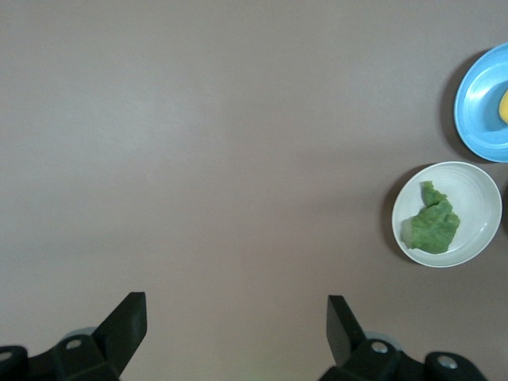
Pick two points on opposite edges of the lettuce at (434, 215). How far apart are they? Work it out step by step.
True span ≈ 11.1 cm
Edges: (419, 249), (445, 194)
Apparent span = √((445 − 419)² + (249 − 194)²) = 61 px
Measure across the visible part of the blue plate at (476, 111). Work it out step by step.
True span ≈ 16.4 cm
Edges: (480, 56), (480, 156)
Apparent span = 156 − 56 = 100 px
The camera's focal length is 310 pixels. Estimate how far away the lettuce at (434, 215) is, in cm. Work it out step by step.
Distance from the camera = focal length × true span / apparent span = 310 × 11.1 / 61 = 56.4 cm
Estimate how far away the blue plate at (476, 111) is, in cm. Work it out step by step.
Distance from the camera = focal length × true span / apparent span = 310 × 16.4 / 100 = 50.8 cm
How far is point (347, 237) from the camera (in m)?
0.580
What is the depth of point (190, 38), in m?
0.508
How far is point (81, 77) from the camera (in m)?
0.518
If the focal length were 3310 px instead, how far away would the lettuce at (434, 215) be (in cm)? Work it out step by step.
Distance from the camera = focal length × true span / apparent span = 3310 × 11.1 / 61 = 602.3 cm
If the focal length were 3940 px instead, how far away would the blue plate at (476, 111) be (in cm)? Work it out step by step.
Distance from the camera = focal length × true span / apparent span = 3940 × 16.4 / 100 = 646.2 cm
